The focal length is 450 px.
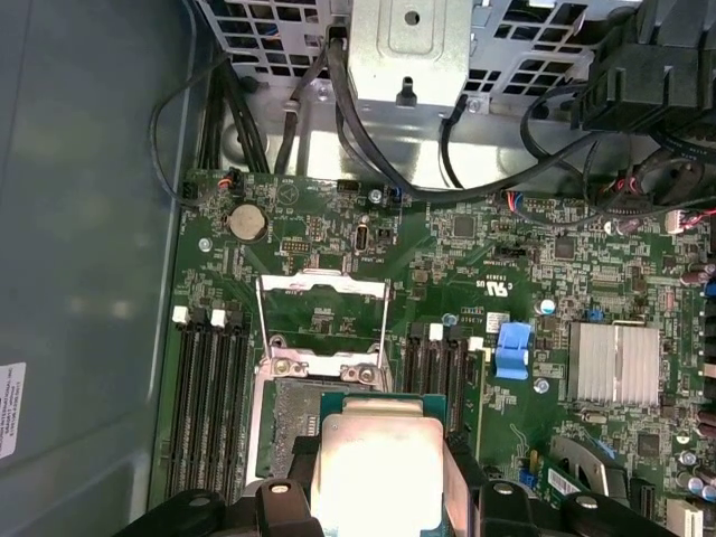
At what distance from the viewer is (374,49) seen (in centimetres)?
17.7

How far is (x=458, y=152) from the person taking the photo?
27.1cm

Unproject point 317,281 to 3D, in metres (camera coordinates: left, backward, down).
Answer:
(0.021, -0.245, 0.005)

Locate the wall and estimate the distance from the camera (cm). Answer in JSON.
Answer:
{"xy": [78, 281], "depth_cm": 16.8}

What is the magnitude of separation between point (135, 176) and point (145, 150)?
0.051 ft

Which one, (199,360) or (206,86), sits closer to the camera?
(199,360)

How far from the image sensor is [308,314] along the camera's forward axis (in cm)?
24.9

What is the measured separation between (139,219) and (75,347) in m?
0.068

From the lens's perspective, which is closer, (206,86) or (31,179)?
(31,179)

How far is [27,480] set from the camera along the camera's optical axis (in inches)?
5.96

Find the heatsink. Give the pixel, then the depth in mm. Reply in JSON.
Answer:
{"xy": [613, 364], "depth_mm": 235}

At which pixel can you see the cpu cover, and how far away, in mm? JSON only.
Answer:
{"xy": [324, 283], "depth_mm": 246}

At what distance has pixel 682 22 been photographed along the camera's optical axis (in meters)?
0.181

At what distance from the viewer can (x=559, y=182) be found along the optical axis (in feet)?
0.872

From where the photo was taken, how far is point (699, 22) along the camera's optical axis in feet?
0.596

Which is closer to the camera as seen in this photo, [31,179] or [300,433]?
[31,179]

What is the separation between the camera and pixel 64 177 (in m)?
0.151

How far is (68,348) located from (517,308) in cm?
21.6

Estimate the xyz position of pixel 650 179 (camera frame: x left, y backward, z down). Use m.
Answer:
(-0.171, -0.254, -0.054)

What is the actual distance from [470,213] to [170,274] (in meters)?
0.174
